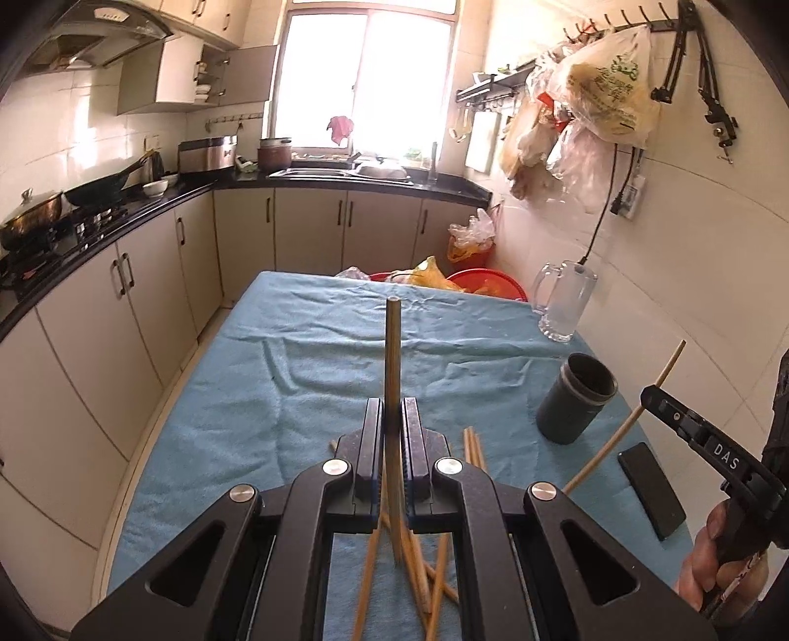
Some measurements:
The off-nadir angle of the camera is 57°.
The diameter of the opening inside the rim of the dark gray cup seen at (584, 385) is 0.072 m.
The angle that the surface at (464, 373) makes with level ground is 0°.
